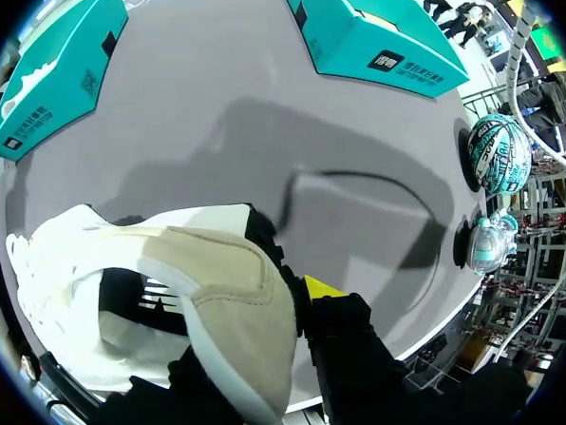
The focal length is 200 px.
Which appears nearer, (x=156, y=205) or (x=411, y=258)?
(x=156, y=205)

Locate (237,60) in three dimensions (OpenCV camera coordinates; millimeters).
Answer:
(-75, -246, 254)

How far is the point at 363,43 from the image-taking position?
19.7 cm

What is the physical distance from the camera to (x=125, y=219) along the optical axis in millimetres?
218

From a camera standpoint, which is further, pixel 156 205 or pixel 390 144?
pixel 390 144

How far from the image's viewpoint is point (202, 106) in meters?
0.243

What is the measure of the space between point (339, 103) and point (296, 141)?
0.111 m

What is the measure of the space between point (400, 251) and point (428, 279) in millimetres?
133

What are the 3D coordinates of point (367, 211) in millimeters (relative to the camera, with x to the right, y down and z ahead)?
(133, -1, 297)

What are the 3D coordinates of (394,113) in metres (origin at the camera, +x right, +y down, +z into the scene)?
(0.221, -0.193, 0.319)

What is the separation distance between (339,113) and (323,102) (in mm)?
32

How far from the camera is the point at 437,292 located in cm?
34.9

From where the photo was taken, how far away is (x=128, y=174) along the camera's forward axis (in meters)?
0.219

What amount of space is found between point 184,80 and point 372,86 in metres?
0.341

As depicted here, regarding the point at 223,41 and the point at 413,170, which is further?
the point at 413,170

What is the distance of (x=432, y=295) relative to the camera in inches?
13.54

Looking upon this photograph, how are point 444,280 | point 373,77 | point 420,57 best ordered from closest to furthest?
point 420,57
point 373,77
point 444,280

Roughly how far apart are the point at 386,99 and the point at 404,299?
39.8 centimetres

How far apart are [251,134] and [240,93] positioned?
0.071m

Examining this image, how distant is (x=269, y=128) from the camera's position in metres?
0.265

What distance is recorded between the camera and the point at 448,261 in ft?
1.173

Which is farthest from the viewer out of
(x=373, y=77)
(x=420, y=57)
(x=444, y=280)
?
(x=444, y=280)

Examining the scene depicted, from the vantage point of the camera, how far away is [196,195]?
243 millimetres
